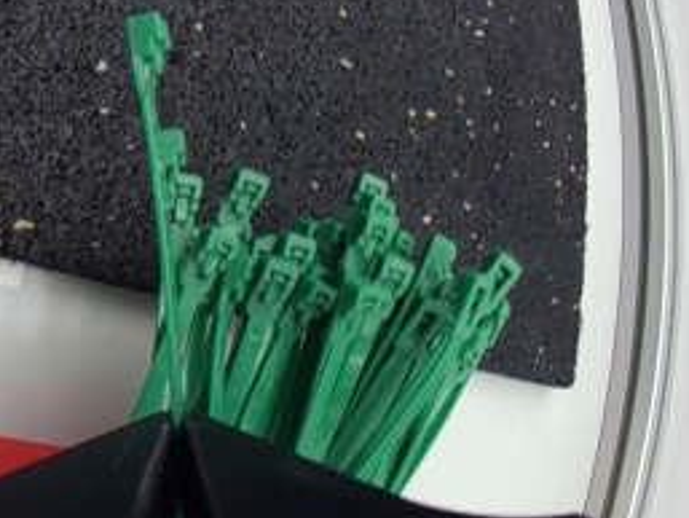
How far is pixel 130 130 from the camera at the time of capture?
0.628 ft

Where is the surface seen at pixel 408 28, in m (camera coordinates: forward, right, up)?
(0.278, 0.035, 0.109)

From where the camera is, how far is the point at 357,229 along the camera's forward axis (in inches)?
5.53

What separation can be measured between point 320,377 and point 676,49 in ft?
1.589

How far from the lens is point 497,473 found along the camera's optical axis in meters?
0.318

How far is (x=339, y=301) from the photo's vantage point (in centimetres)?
13.9

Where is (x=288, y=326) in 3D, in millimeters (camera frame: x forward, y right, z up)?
(140, -13, -15)

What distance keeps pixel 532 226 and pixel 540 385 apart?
0.304 ft

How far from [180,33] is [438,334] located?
0.140 metres

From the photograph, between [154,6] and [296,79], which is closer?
[154,6]

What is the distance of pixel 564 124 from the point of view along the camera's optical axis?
35.7 centimetres

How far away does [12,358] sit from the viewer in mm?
173

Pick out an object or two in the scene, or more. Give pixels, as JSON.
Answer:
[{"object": "green cable tie", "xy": [154, 162]}]

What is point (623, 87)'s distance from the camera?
0.444 metres

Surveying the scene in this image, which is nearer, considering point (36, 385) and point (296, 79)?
point (36, 385)

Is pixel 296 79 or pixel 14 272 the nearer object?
pixel 14 272

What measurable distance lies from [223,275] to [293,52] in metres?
0.135

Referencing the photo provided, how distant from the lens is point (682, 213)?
1.383 ft
